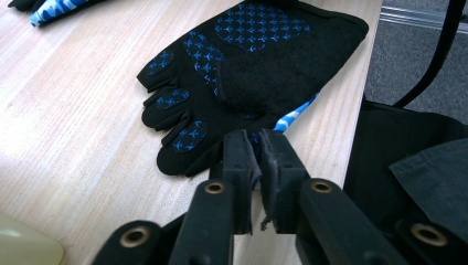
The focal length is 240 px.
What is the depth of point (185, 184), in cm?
11.3
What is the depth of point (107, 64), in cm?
14.8
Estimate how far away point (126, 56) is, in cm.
15.0
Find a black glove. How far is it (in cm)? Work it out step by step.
Location: (296, 41)
Edge pixels: (152, 127), (337, 13)
Apparent size = √((337 − 152)² + (127 − 13)²) = 217 px
True size ≈ 12.4 cm
Distance from the camera = focal length × true size ÷ apparent size = 240 × 12.4 ÷ 217 = 13.7 cm
